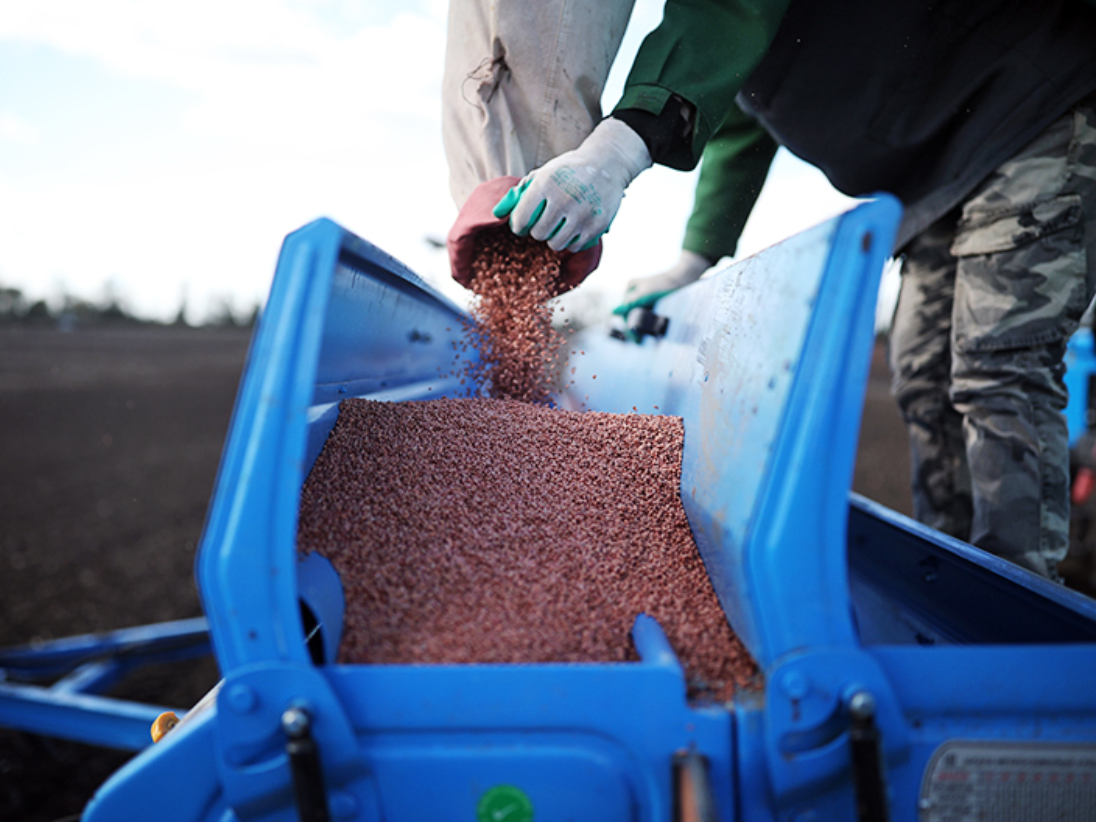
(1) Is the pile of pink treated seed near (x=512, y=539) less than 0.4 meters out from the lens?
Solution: No
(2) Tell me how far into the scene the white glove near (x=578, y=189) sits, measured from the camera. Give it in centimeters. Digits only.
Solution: 98.8
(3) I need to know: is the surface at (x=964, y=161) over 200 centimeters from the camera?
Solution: No
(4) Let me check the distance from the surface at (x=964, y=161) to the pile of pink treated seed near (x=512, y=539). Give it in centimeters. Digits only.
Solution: 84.6
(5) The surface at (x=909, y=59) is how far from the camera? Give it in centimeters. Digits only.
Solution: 114.7
